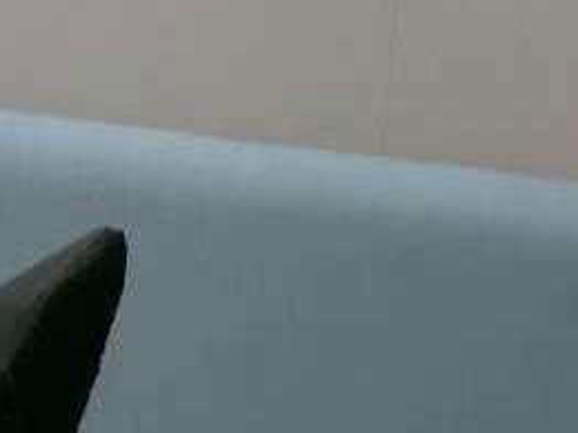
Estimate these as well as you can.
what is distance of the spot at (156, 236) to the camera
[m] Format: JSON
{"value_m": 0.39}
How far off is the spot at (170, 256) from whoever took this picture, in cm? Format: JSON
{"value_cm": 39}
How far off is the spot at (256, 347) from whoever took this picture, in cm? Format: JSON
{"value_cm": 40}
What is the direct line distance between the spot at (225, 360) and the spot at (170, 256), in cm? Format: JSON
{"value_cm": 5}
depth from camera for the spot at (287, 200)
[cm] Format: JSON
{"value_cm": 39}
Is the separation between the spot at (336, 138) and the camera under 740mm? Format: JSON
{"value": true}
